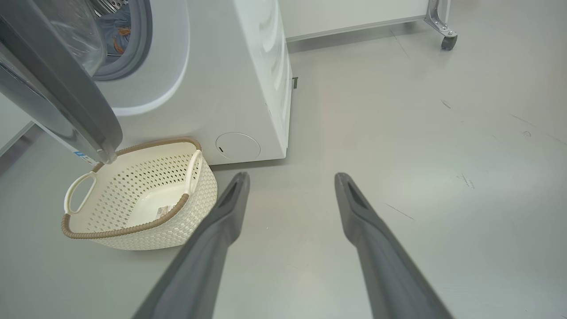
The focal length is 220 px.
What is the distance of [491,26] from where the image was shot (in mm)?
864

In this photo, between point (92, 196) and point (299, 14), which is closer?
point (92, 196)

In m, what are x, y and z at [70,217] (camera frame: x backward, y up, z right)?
(-0.435, -0.092, -0.445)

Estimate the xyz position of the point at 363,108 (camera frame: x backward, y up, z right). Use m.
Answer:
(-0.698, 0.213, 0.264)

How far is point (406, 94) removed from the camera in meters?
0.70

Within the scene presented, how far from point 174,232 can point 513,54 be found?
1226mm

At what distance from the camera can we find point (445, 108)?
0.62 meters

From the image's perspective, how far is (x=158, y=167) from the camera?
58.4 cm

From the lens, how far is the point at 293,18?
902 millimetres

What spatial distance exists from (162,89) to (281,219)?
380 millimetres

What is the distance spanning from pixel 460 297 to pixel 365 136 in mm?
426

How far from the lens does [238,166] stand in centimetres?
64.0

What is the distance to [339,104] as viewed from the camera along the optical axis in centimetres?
73.8

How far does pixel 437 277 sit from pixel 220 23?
56.7cm

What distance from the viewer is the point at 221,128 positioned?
0.51 m

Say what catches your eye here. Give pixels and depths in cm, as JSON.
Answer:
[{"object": "clothes", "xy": [120, 26], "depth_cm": 46.2}, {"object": "basket", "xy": [195, 200], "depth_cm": 43.4}, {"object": "washing machine", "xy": [230, 89], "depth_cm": 42.5}]

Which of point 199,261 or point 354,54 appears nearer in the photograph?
point 199,261

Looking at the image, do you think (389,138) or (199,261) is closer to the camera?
(199,261)
